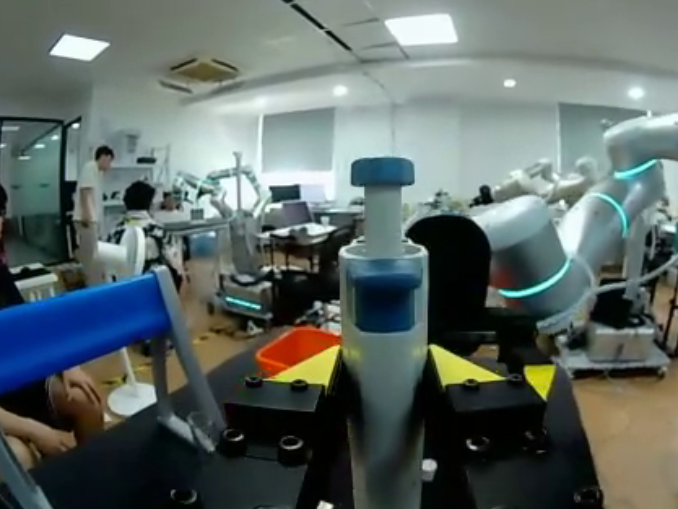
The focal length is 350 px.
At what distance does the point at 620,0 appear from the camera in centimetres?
134.2

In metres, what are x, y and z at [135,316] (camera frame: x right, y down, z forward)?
(-0.229, 0.074, 0.336)

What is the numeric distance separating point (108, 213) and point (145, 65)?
192.8cm

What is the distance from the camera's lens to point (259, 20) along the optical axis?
246.5cm

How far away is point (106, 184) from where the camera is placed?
3783mm

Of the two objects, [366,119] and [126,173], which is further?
[366,119]

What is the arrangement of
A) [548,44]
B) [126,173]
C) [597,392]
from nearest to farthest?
[597,392] → [548,44] → [126,173]

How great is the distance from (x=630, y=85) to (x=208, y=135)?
638.7 cm

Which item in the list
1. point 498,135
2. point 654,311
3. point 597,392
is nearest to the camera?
point 597,392

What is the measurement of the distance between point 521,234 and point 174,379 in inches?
83.62

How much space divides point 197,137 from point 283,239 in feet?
12.239

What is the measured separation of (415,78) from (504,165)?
1860 mm

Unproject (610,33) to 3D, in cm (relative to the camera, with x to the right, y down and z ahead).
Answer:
(237.6, -193.9, 186.8)

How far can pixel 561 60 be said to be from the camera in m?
2.669

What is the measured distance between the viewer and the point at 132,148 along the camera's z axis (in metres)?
3.996

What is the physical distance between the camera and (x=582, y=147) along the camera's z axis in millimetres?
3986

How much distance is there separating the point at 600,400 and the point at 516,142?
13.369ft

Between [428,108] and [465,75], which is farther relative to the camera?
[428,108]

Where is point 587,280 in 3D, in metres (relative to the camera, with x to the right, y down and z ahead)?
(0.296, 0.039, 0.337)

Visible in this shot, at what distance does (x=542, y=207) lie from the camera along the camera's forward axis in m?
0.342

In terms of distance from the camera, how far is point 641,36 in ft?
5.562

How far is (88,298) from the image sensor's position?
0.949ft

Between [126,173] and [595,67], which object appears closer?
[595,67]
